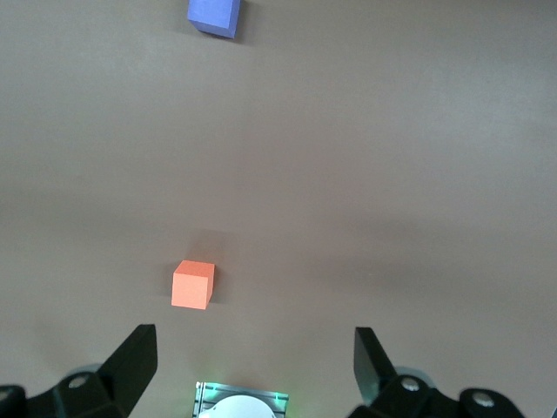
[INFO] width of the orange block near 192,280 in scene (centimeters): 6.6
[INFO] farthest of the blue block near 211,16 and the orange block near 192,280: orange block
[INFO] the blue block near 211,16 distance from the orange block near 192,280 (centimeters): 41.1
